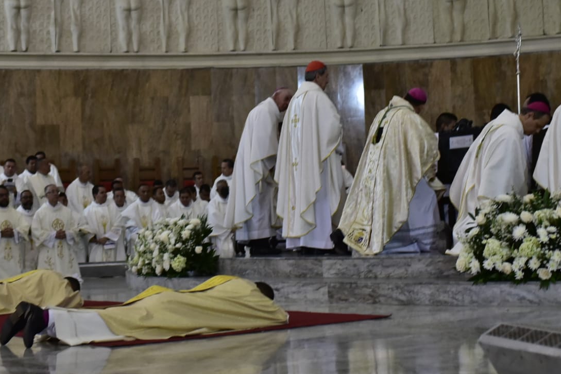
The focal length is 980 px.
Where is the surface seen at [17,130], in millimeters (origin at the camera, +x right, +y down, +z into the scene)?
(-4795, -1034, 17599)

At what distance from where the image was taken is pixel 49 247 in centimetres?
1324

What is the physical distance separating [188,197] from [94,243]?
5.26 ft

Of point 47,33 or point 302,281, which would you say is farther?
point 47,33

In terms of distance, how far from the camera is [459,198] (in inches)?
349

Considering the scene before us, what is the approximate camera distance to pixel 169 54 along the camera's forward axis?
18.1 m

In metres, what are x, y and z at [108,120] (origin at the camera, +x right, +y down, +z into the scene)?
(-3.19, -1.23, 18.00)

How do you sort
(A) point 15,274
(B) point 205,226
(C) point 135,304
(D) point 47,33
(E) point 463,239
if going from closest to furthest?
(C) point 135,304
(E) point 463,239
(B) point 205,226
(A) point 15,274
(D) point 47,33

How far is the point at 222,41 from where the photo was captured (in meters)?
18.3

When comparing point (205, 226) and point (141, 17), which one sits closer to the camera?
point (205, 226)

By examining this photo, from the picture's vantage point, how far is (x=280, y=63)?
60.2 ft

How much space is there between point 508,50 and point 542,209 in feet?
37.5

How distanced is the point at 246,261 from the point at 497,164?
252 cm

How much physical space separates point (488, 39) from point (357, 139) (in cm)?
301

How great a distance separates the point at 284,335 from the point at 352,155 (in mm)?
12225

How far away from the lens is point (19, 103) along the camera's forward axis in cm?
1759

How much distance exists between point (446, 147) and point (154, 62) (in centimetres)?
913

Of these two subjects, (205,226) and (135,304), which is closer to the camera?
(135,304)

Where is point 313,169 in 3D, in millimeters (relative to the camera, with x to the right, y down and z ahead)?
(309, -168, 9219)

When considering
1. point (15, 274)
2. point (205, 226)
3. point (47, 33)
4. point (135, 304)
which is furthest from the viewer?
point (47, 33)

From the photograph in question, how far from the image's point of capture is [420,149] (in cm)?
880

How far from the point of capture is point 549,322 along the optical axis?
20.0ft

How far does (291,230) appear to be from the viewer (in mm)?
9267
